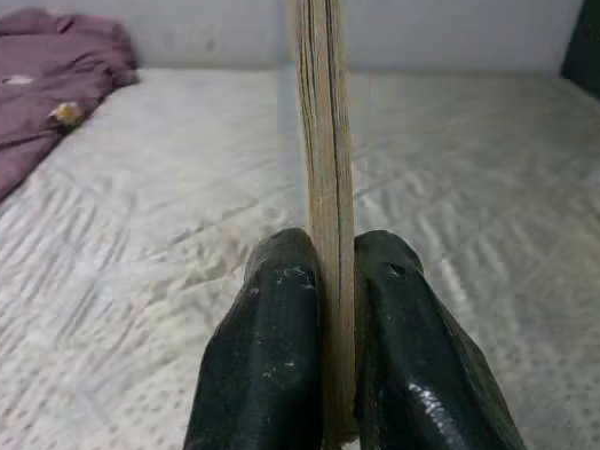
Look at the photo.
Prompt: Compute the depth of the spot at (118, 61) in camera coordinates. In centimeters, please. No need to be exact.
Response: Estimated at 118 centimeters.

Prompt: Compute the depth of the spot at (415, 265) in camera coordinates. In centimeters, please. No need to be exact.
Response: Estimated at 8 centimeters.

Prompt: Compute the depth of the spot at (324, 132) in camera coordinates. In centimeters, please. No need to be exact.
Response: Estimated at 8 centimeters.

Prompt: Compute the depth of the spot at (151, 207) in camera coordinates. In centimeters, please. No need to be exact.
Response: Estimated at 74 centimeters.

